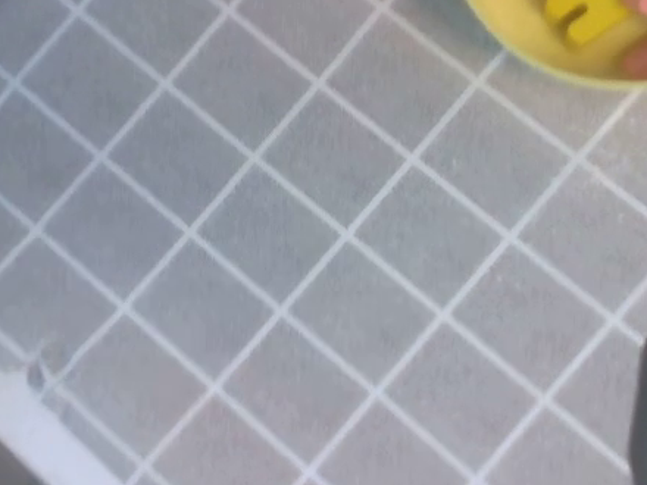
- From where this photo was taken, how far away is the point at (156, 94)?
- 35.9 cm from the camera.
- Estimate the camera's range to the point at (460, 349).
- The camera is 33.1 cm from the point at (460, 349).
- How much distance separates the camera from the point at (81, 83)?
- I'd estimate 36.5 cm.
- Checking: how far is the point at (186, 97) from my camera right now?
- 35.7 cm or so.
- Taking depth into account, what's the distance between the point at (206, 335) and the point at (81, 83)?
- I'd say 11.5 cm.
